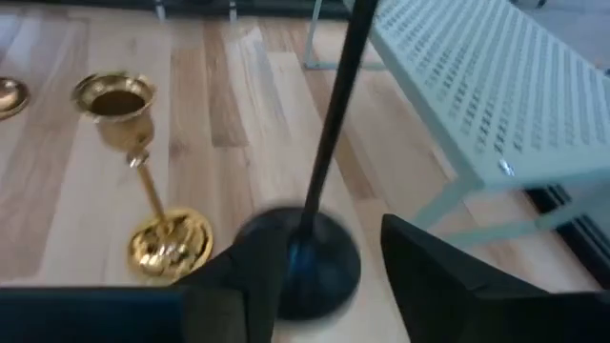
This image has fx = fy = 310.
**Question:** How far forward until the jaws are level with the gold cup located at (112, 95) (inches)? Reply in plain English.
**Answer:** Moving straight along its axis, the tool tip reaches the level of the gold cup located at (112, 95) after 1.7 inches.

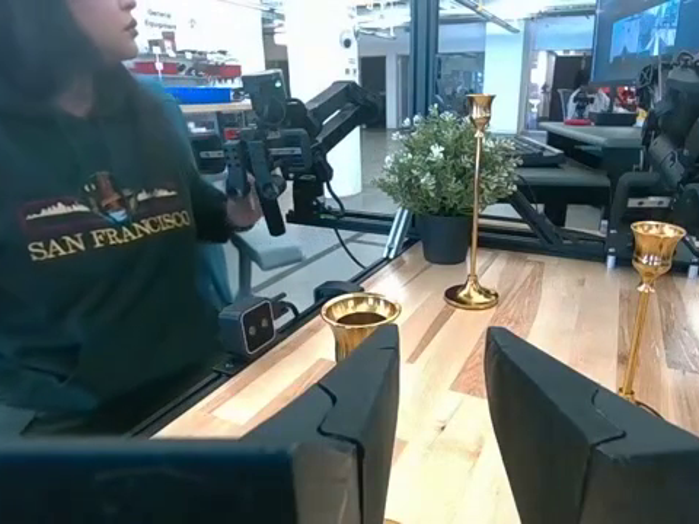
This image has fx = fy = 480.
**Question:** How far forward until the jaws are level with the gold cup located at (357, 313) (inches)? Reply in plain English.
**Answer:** Moving straight along its axis, the tool tip reaches the level of the gold cup located at (357, 313) after 3.5 inches.

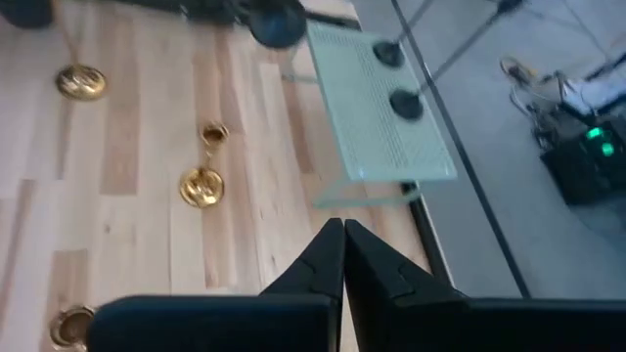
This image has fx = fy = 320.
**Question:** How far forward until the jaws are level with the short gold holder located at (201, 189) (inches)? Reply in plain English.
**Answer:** Moving straight along its axis, the tool tip reaches the level of the short gold holder located at (201, 189) after 14.1 inches.

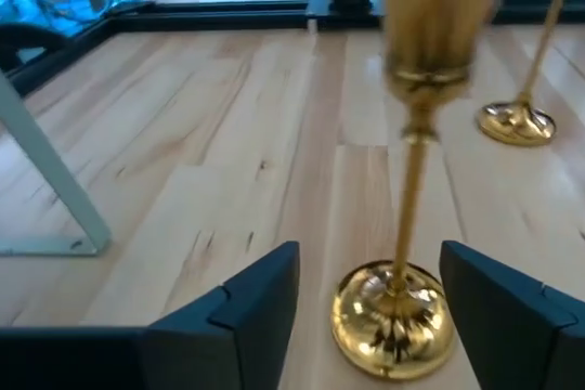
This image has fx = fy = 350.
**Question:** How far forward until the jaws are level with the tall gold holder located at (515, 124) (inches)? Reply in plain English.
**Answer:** Moving straight along its axis, the tool tip reaches the level of the tall gold holder located at (515, 124) after 8.6 inches.

